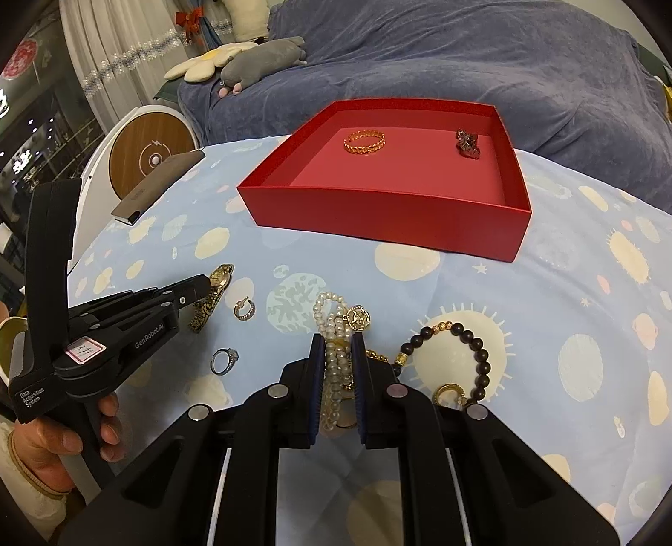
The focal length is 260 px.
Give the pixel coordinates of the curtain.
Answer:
[119,51]

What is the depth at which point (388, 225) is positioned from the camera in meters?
0.191

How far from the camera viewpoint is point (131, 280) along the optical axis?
0.261 meters

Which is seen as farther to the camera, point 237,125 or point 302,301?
point 237,125

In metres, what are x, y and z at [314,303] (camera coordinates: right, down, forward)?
(-0.016, 0.022, 0.187)

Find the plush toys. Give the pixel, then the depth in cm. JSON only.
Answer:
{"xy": [260, 66], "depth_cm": 84.9}

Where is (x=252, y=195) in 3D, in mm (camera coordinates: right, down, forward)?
(-76, -70, 221)

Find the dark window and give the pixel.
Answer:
(34, 137)

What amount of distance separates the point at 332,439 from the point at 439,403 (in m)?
0.063

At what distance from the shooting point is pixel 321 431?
0.131m

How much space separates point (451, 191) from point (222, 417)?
252 mm

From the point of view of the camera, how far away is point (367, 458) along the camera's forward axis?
11.6cm

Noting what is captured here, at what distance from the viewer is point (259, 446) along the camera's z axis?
5.1 cm

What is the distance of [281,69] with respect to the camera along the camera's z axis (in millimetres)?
918

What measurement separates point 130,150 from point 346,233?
3.614 feet

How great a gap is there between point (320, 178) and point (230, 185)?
137mm

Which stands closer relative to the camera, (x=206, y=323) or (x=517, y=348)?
(x=517, y=348)

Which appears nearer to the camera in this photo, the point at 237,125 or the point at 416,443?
the point at 416,443

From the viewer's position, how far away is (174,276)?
242 millimetres

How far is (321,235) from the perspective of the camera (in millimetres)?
228
